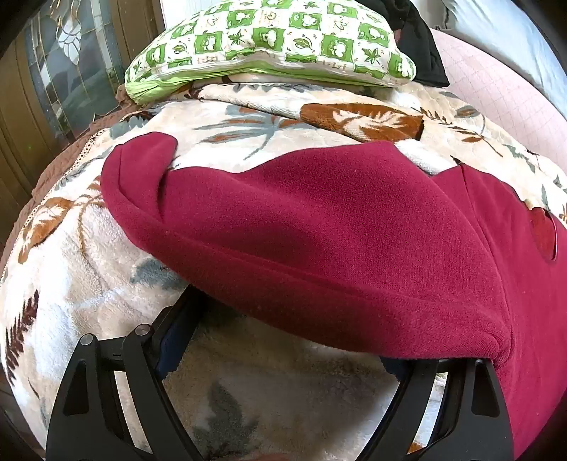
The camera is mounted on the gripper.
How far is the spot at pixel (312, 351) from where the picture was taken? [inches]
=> 3.4
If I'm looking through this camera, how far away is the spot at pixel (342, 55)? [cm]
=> 21.5
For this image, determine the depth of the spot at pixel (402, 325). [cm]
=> 5.6
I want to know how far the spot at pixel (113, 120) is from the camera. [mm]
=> 304
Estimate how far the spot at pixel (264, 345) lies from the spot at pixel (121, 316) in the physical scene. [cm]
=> 8.7
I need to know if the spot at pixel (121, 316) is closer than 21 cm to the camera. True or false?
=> True.
